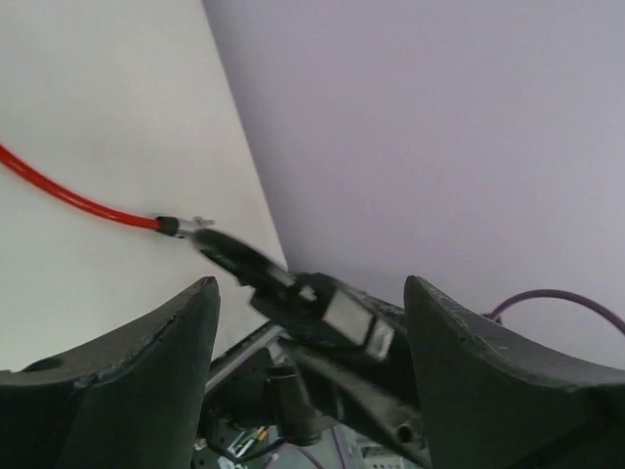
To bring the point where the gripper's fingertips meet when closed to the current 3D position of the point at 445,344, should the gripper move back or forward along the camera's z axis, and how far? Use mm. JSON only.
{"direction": "back", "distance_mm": 50}

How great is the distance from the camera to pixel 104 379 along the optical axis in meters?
0.067

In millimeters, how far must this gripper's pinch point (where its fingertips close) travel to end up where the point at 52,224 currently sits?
349

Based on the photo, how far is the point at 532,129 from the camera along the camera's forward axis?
0.630m

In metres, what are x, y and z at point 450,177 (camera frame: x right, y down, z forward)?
(0.228, -0.094, 0.688)

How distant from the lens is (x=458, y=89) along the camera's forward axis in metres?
0.659

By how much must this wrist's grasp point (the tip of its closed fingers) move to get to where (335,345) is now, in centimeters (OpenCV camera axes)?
(1.1, 3.2, 3.9)

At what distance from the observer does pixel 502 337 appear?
0.090 meters

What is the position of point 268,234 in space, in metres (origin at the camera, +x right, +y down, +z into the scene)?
(-0.077, -0.001, 0.737)

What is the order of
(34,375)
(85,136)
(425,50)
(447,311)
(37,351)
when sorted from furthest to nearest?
(425,50) → (85,136) → (37,351) → (447,311) → (34,375)

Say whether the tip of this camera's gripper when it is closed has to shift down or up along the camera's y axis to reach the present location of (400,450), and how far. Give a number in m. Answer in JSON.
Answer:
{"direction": "down", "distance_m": 0.092}

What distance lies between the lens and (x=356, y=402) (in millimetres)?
210

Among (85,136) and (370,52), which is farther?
(370,52)

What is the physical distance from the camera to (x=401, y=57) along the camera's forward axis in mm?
681

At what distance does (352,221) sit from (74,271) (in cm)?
47.5

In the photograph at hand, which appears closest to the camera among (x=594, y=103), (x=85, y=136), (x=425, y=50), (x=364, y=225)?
(x=85, y=136)

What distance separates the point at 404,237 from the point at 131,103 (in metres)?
0.474

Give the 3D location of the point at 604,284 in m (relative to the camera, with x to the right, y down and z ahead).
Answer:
(0.448, 0.077, 0.631)

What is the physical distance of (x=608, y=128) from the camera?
593mm

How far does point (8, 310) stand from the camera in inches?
13.57

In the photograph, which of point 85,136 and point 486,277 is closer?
point 85,136

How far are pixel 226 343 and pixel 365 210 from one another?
33.9 cm

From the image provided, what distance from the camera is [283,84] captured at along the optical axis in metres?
0.764

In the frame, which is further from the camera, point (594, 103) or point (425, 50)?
point (425, 50)

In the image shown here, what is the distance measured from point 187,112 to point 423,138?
37.7 cm
